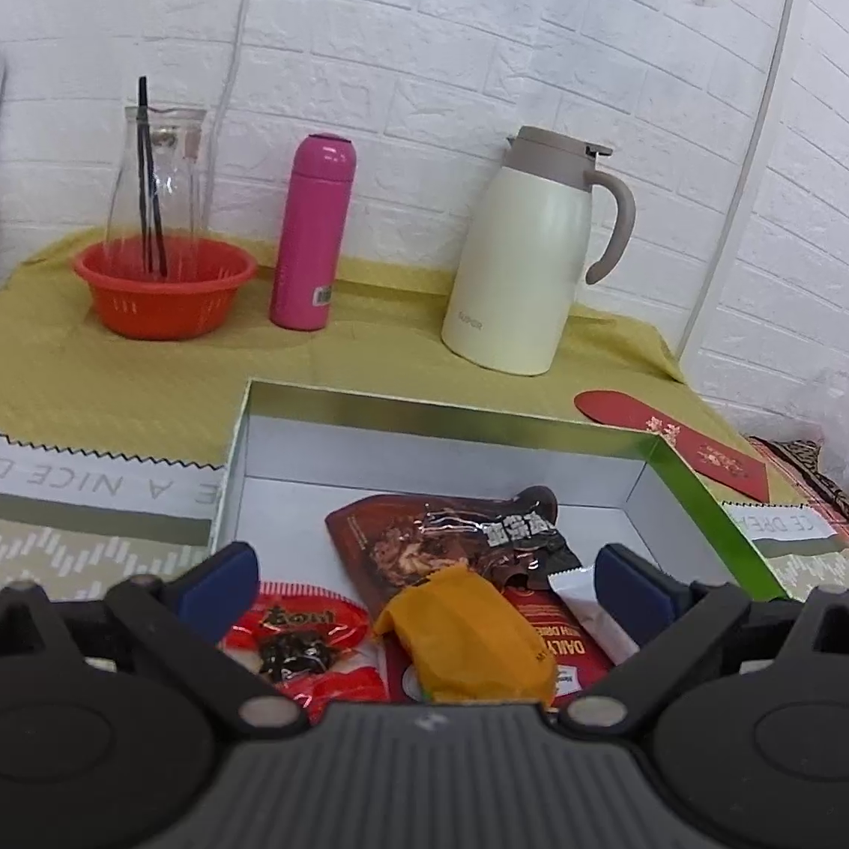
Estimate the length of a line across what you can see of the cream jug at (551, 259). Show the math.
True size: about 14.4 cm
Endpoints: (472, 222), (597, 281)
Size in the image = sqrt((597 - 472)^2 + (281 - 222)^2) = 138 px
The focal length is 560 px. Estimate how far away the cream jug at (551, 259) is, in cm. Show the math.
Distance = focal length * true size / size in the image = 560 * 14.4 / 138 = 58.4 cm
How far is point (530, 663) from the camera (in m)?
0.211
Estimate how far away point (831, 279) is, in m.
0.767
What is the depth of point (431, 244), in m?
0.637
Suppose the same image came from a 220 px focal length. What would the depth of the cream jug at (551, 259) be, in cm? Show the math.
Distance = focal length * true size / size in the image = 220 * 14.4 / 138 = 23.0 cm
